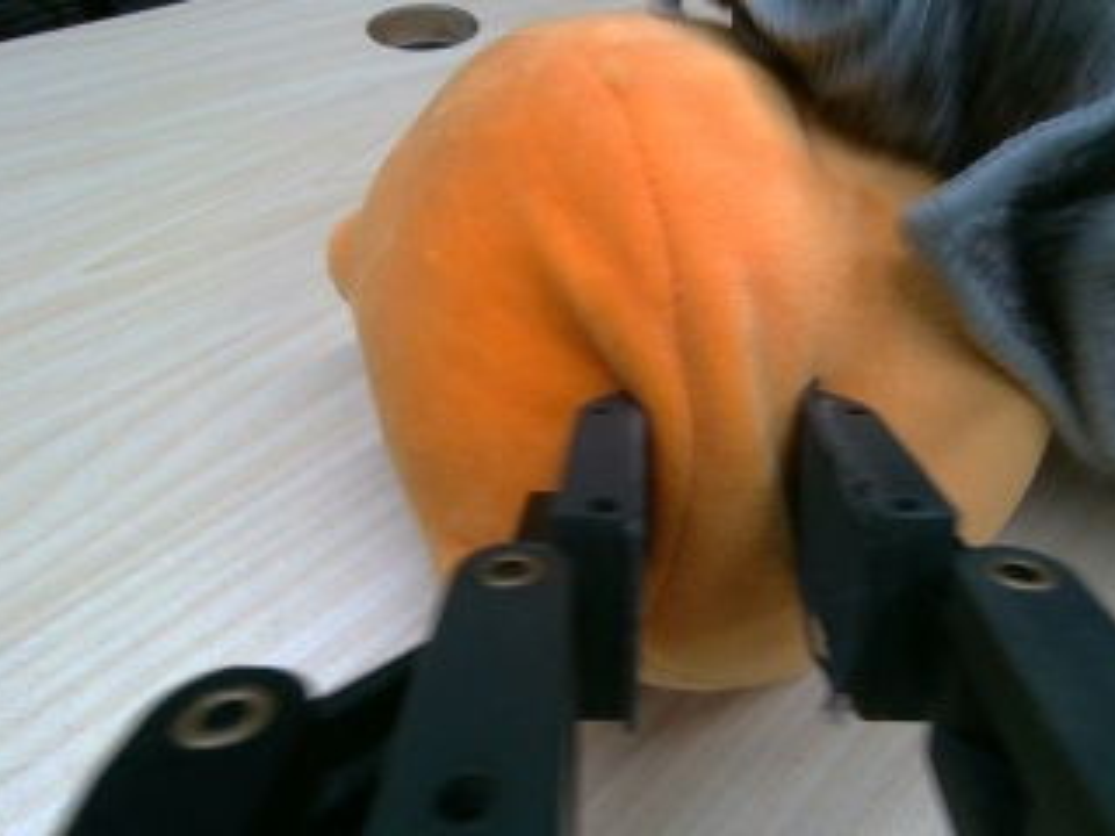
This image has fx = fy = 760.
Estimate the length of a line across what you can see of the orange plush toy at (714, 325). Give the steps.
Physical span ≈ 7.8 cm
Edges: (400, 472), (899, 240)
Span in pixels = √((899 − 400)² + (472 − 240)²) = 550 px
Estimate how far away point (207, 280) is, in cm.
22.1
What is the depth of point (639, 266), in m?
0.093
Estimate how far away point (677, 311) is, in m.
0.093
